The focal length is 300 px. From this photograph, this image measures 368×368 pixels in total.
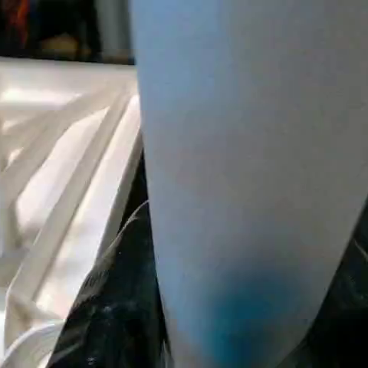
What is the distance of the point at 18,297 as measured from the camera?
22.3 cm

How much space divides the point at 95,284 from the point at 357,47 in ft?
0.201

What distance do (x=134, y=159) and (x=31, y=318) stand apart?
19.7 centimetres

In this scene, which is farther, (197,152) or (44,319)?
(44,319)

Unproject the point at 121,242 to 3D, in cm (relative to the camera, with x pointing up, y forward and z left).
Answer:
(-1.4, 7.3, 1.5)

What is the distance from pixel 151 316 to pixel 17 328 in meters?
0.192

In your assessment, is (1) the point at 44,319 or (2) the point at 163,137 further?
(1) the point at 44,319

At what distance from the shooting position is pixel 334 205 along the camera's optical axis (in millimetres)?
50

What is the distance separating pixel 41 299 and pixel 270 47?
0.791 ft

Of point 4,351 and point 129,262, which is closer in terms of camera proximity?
point 129,262

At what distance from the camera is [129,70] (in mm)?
590

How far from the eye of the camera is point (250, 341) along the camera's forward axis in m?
0.064

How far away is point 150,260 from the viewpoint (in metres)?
0.069

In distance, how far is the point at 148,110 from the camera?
2.02 inches

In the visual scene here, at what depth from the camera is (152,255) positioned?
0.229 ft

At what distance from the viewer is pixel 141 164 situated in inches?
14.61

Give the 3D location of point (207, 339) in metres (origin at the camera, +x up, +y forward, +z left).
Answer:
(-0.034, 0.066, -0.005)
